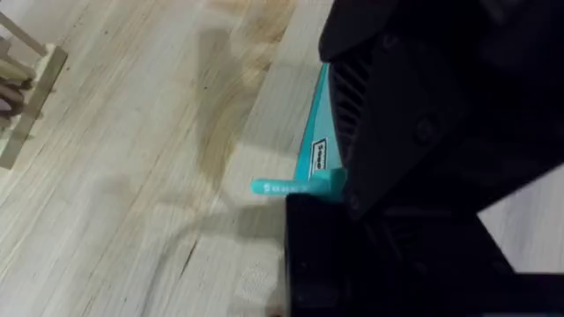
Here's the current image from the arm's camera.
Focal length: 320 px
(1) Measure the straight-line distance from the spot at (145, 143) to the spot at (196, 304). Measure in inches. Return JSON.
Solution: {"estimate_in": 5.8}
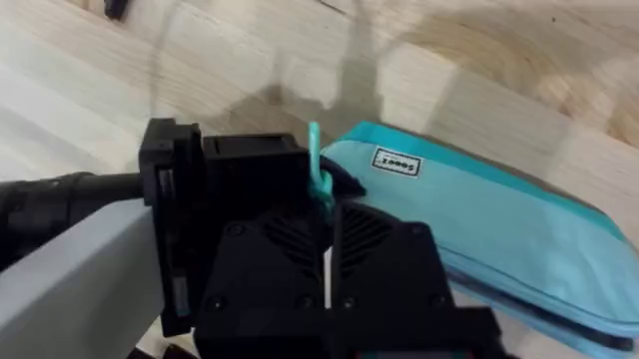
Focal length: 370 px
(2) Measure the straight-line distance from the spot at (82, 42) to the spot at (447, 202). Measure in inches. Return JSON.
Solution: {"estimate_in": 14.0}
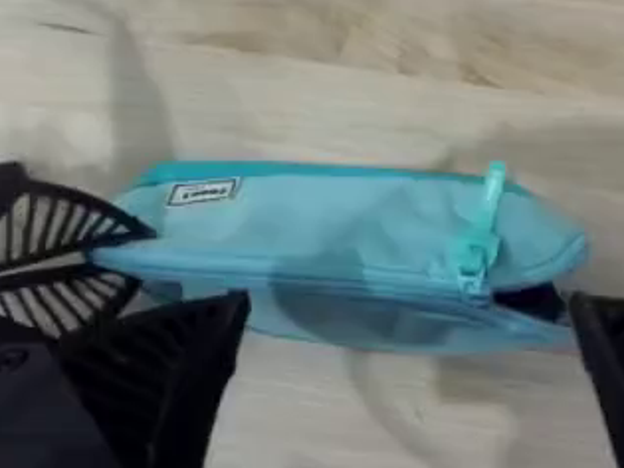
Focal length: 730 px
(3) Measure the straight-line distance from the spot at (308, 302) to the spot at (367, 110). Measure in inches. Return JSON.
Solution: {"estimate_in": 4.9}
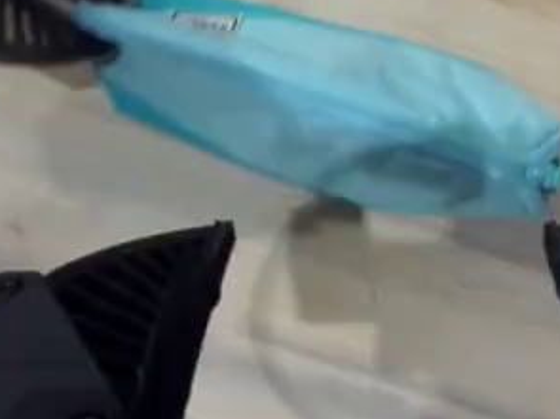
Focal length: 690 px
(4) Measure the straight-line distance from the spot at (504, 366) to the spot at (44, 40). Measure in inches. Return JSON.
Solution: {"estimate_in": 11.4}
